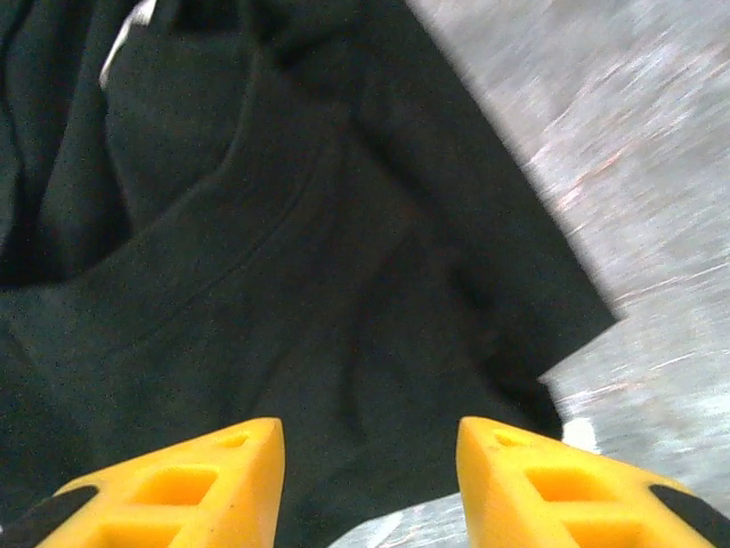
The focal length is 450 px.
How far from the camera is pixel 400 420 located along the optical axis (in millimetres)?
160

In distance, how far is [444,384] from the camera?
0.160 metres

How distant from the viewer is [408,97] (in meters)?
0.172

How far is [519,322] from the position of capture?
0.570 feet

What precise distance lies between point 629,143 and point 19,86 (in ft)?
0.800

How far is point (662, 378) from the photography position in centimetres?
16.9

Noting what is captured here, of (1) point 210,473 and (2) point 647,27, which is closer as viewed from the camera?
(1) point 210,473

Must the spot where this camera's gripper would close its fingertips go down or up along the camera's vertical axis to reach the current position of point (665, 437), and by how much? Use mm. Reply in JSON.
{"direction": "down", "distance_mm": 30}

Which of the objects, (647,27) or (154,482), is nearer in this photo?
(154,482)

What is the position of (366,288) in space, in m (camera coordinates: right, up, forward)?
(-0.001, -0.006, 0.161)

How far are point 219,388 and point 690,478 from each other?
18.2 cm

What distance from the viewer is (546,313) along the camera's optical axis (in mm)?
172

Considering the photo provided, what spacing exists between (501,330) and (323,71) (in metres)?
0.123

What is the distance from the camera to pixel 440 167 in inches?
6.77

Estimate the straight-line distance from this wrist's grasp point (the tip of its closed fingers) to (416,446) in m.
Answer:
0.075

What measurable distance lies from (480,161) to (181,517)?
151 millimetres

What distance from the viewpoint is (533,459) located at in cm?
7.1

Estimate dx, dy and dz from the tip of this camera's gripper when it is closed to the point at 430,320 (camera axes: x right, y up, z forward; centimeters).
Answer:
(2.2, 1.7, 6.9)

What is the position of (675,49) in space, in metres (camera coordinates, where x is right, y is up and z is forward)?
(0.110, 0.079, 0.159)

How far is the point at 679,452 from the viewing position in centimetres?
17.0

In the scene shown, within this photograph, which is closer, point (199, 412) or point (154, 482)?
point (154, 482)

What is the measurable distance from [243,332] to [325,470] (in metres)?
0.058

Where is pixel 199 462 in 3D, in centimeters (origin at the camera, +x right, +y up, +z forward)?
(-2.7, -3.1, 7.1)

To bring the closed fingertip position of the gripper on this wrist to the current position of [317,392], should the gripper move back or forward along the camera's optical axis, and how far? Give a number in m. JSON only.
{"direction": "forward", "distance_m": 0.066}

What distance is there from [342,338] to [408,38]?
11.6 cm
